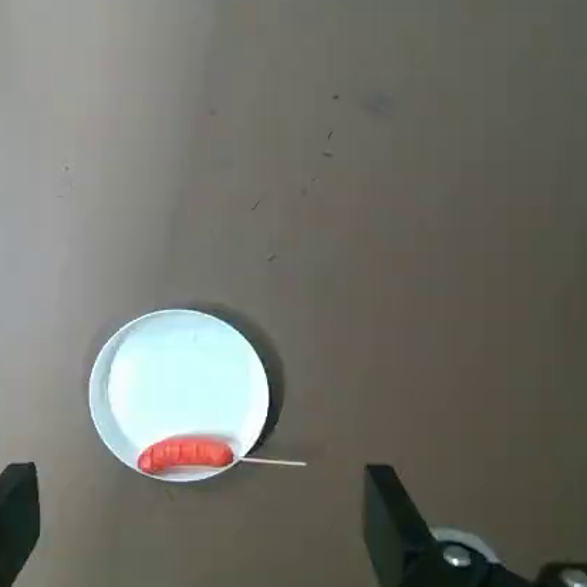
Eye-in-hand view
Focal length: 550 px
Looking through the wrist camera, on which side of the gripper would you find the sausage: left or right? -> left
To shove the sausage toward the middle of the image, which side of it do you press on, left or right? -> left
